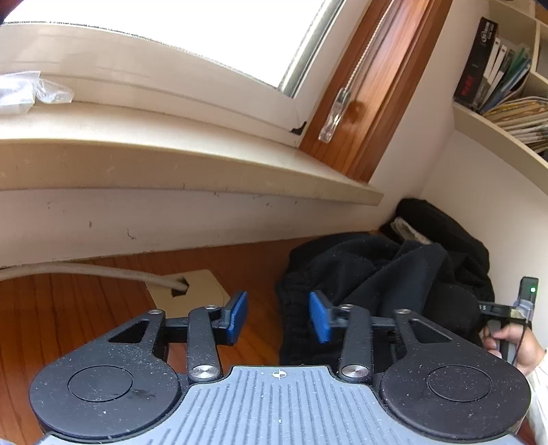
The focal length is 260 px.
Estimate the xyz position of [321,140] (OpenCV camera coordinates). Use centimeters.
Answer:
(6.7, -13.8, 37.5)

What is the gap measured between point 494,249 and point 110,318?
3.464 ft

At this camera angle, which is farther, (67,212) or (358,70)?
(358,70)

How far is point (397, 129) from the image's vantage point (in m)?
0.408

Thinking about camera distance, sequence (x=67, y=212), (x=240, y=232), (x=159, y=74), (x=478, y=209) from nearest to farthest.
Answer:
(x=67, y=212)
(x=159, y=74)
(x=240, y=232)
(x=478, y=209)

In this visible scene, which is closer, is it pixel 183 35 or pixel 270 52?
pixel 183 35

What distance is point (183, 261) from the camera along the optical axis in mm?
237

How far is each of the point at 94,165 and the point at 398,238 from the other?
2.331ft

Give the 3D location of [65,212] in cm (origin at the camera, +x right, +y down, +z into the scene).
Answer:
(-15.9, -1.2, 13.7)

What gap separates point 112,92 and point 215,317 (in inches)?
9.84

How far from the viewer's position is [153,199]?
19.2cm

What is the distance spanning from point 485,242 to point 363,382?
3.209 feet

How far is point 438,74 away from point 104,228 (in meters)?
0.650

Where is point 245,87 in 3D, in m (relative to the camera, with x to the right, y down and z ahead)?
(-0.044, -0.188, 0.296)

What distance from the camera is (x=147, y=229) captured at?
0.204 metres

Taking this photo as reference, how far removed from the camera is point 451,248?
0.579 meters

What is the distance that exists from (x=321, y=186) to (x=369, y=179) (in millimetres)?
184

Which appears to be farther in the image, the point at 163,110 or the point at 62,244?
the point at 163,110

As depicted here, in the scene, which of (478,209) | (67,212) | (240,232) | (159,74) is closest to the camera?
(67,212)

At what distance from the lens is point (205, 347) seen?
0.068m

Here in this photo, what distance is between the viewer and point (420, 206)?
65.6 centimetres

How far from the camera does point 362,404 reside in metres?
0.046

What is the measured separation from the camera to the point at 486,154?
26.09 inches
